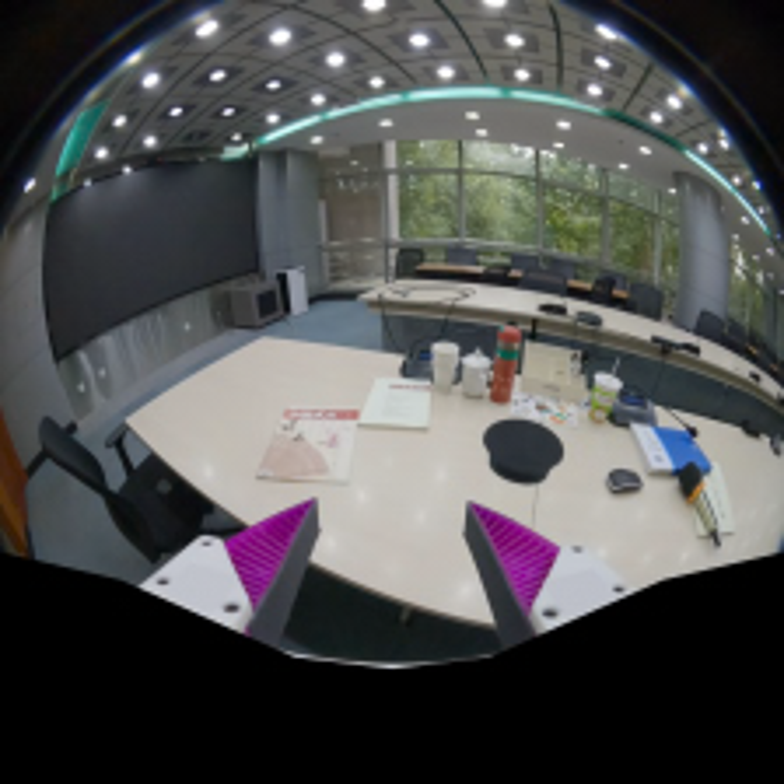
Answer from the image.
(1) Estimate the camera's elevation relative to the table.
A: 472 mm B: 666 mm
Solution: A: 472 mm
